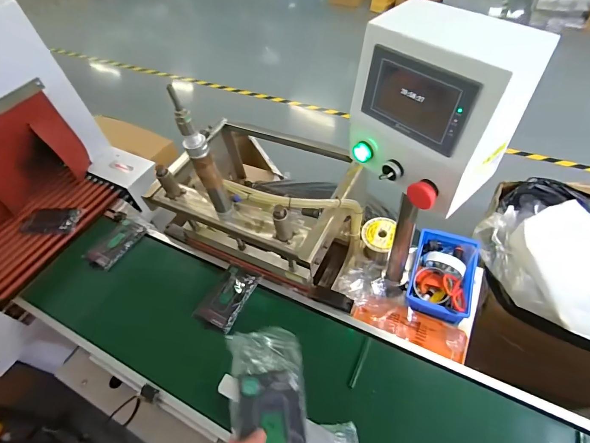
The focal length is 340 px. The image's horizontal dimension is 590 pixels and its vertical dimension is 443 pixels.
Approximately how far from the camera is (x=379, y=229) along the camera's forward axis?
2.682ft

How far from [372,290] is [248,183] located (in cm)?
44.1

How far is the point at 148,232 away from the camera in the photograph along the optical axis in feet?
2.899

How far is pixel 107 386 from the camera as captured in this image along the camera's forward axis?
2.535 feet

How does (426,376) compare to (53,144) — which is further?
(53,144)

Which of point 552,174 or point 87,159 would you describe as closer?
point 87,159

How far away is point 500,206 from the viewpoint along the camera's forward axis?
1.041 m

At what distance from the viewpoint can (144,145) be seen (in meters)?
2.077

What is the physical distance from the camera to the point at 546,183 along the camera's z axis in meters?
1.078

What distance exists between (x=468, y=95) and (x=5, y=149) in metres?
1.068

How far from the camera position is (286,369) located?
42.5 centimetres

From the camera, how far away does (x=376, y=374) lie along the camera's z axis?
2.436 ft

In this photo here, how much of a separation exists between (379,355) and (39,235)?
932 mm

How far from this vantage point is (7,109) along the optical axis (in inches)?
33.43

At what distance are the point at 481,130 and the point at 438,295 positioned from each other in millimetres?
502

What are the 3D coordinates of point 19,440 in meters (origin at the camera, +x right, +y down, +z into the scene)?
(-0.953, 0.757, 1.227)

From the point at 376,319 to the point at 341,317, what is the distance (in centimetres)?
9.6

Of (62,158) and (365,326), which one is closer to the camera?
(365,326)

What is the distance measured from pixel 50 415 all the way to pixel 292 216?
3.692ft

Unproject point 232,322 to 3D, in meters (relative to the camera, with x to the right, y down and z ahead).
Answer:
(-0.130, 0.211, 0.716)

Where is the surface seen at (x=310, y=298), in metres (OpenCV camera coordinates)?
(0.035, 0.167, 0.734)

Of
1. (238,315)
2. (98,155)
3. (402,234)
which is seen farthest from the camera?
(98,155)

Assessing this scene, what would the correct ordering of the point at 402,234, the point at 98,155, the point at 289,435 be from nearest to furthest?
the point at 289,435 < the point at 402,234 < the point at 98,155
